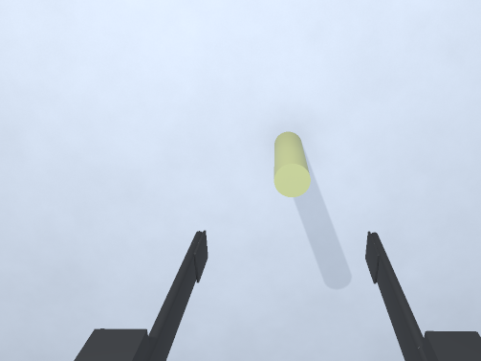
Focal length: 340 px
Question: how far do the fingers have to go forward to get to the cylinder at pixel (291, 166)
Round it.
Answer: 7cm

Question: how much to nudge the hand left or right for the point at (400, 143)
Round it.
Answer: 9cm to the right

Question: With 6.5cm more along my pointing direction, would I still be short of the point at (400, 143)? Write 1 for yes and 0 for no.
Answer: 1

